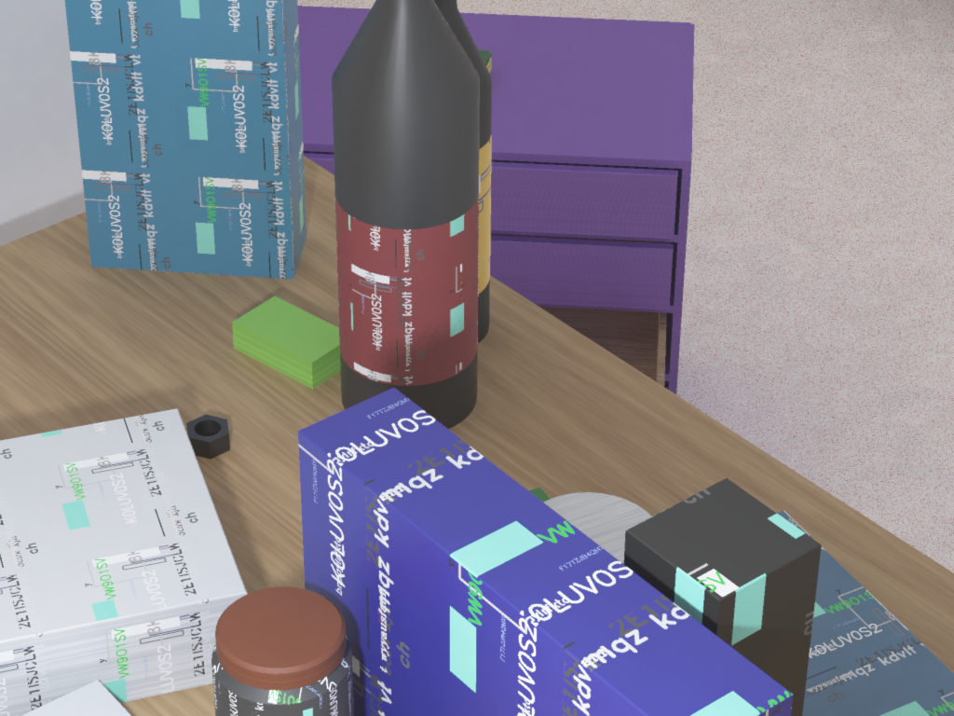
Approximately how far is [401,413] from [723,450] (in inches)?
13.97

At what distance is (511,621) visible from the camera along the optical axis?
1.16 meters

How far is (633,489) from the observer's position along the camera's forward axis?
60.38 inches

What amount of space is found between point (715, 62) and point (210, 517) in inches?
100.58

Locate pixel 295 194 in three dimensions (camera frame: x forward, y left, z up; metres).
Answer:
(1.706, 0.124, 0.112)

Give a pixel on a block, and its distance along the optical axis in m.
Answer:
(289, 341), 1.625 m

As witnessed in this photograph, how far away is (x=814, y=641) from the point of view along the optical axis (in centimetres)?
139.2

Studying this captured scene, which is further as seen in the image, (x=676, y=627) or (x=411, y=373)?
(x=411, y=373)

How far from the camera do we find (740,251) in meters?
3.41

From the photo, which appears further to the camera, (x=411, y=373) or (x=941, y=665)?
(x=411, y=373)

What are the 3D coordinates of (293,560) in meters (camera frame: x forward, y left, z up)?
(1.476, 0.109, -0.120)

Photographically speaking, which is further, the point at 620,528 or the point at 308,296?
the point at 308,296

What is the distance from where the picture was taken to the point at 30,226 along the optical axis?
1.89 m

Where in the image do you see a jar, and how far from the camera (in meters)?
(282, 656), 1.235 meters

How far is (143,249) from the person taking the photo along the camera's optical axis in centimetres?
172.0

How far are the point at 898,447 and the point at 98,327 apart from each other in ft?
5.21

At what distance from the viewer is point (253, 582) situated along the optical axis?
4.791 ft

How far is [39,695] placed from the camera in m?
1.35

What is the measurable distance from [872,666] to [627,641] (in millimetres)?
291
